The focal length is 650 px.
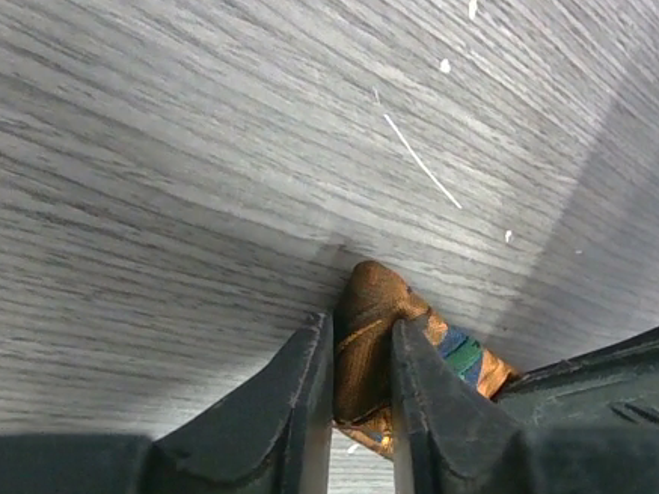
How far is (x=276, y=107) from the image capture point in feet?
0.428

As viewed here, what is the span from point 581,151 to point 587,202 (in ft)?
0.060

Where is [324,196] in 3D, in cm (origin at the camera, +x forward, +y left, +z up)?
(14.4, 0.1, 1.1)

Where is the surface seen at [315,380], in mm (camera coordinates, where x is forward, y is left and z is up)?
(104, 2, -21)

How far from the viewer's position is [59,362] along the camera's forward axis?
4.86 inches

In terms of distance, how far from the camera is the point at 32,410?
12.4 centimetres

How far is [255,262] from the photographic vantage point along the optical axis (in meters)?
0.140

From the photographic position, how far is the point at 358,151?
0.145 metres

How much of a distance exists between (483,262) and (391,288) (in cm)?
4.2

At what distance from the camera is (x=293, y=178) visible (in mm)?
138

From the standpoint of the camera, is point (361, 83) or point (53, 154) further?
point (361, 83)

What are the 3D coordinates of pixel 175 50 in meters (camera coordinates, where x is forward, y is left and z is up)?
(0.116, 0.027, 0.035)

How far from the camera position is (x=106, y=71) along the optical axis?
11.1cm

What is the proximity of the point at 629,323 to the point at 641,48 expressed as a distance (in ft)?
0.336

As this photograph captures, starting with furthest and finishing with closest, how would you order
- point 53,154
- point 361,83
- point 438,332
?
1. point 438,332
2. point 361,83
3. point 53,154

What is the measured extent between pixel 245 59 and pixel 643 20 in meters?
0.126

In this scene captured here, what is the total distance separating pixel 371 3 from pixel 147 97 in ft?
0.165

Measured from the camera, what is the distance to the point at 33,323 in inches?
4.67

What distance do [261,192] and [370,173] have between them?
0.027 meters

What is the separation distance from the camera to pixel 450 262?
0.173m

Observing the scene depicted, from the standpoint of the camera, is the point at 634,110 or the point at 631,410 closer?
the point at 631,410

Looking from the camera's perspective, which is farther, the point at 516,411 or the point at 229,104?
the point at 516,411

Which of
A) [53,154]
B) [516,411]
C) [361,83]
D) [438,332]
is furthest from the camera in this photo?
[516,411]
